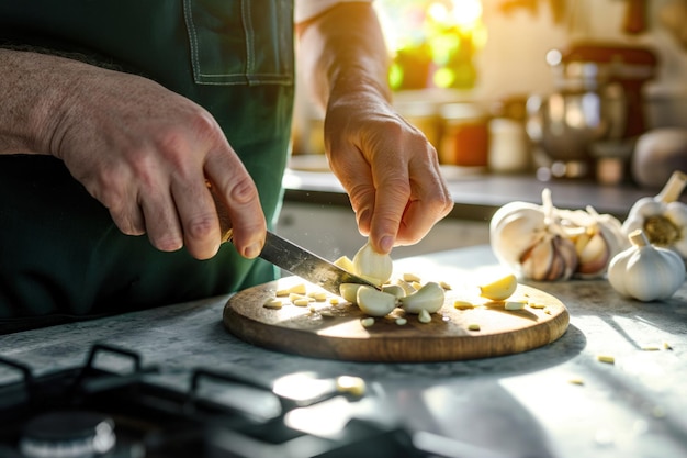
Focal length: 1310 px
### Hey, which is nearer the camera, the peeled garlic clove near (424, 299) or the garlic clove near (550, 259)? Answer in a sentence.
Of the peeled garlic clove near (424, 299) and the garlic clove near (550, 259), the lower depth value goes to the peeled garlic clove.

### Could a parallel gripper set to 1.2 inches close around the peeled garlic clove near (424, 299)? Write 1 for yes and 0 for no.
1

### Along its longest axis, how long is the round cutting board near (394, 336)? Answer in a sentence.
In the real world, the longest dimension of the round cutting board near (394, 336) is about 10.2 inches.

